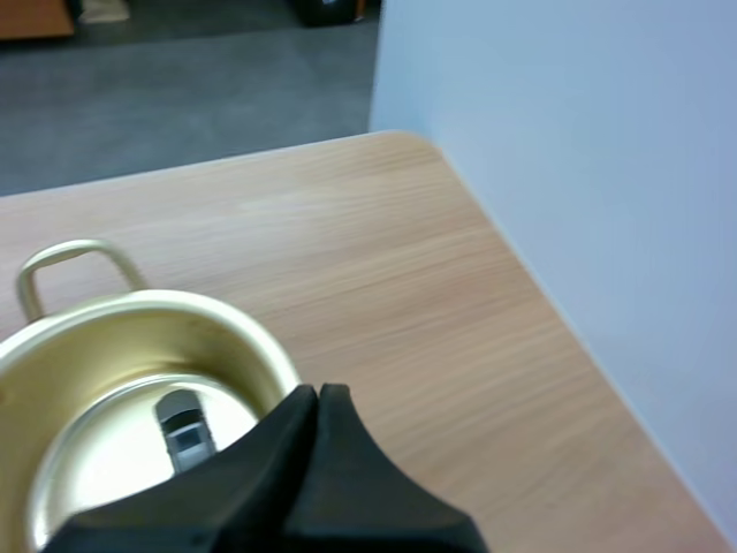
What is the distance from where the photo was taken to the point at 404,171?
1.483 feet

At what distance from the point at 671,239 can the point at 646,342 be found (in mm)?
74

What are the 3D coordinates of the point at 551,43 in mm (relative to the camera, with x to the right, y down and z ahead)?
(115, -152, 283)

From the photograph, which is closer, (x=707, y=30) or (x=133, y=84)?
(x=707, y=30)

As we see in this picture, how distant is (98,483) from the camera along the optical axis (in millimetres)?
254

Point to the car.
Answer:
(183, 429)

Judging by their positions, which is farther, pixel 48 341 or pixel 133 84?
pixel 133 84

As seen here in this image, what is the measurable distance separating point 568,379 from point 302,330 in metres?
0.205

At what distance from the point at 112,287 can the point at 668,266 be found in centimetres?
37.4

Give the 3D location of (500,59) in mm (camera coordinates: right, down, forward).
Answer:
(94, -161, 322)

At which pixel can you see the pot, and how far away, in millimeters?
[229,343], 263 millimeters

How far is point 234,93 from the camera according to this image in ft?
4.961

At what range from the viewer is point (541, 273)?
1.166 feet

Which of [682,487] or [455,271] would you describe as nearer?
[682,487]

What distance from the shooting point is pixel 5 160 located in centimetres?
121.0

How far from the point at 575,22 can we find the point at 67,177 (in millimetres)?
1346

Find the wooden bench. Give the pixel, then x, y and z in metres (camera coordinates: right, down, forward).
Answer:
(380,264), at (0.008, -0.014, 0.378)

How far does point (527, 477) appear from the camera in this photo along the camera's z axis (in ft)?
0.960

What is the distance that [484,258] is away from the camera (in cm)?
39.8

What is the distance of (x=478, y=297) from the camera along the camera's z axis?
372mm
